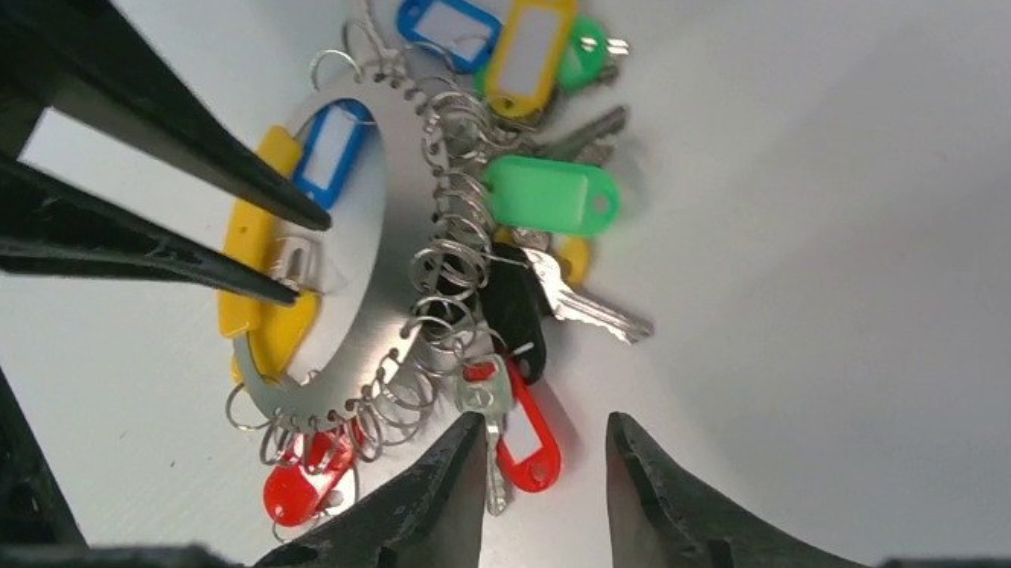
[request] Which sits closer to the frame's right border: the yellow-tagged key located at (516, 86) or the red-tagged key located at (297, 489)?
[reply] the yellow-tagged key
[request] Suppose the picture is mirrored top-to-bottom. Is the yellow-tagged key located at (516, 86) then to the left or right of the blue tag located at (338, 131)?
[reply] right
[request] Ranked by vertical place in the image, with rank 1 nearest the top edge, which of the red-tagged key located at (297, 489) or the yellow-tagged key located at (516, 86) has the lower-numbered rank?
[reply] the yellow-tagged key
